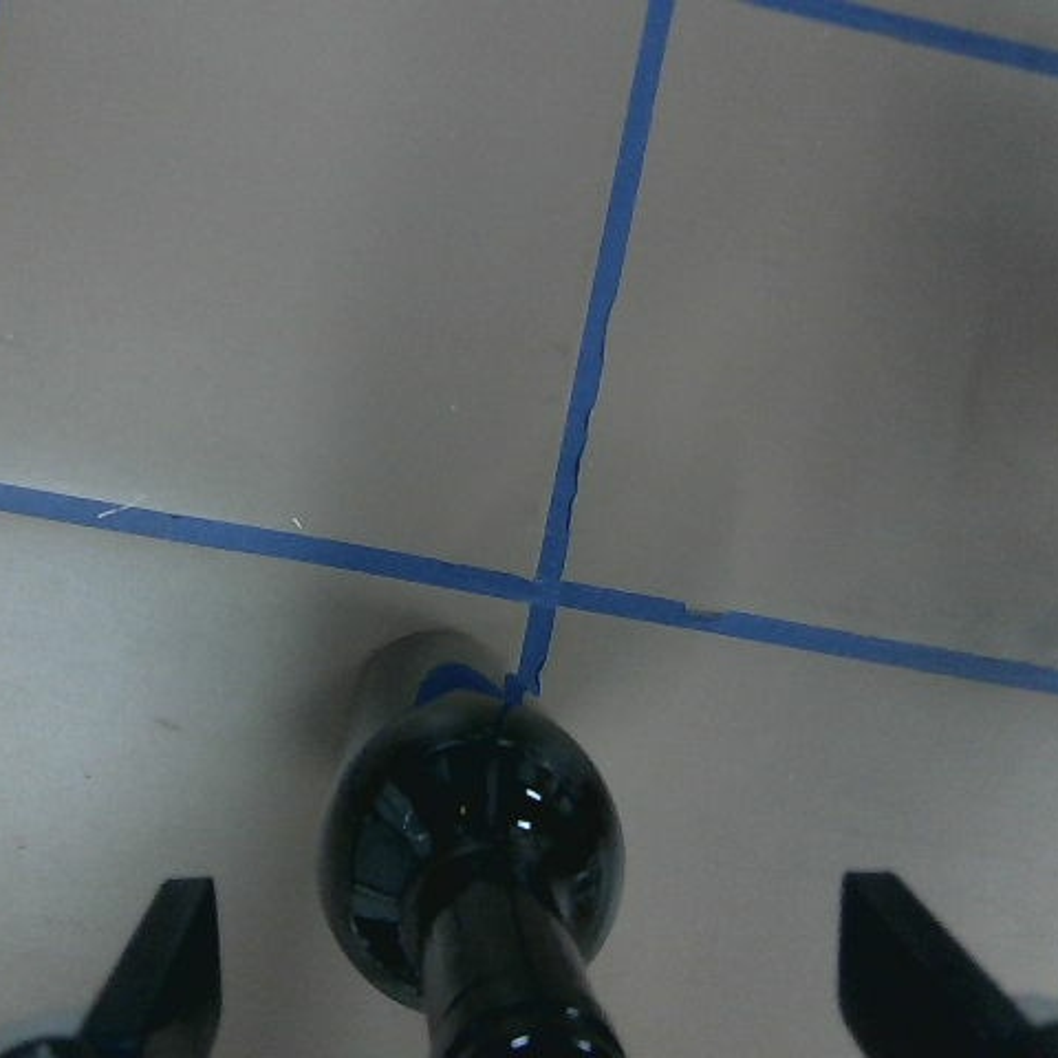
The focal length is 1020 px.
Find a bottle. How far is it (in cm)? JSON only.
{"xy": [472, 836], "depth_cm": 21.5}
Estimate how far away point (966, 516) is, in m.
0.400
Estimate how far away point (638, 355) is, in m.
0.389
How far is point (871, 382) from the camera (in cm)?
39.6
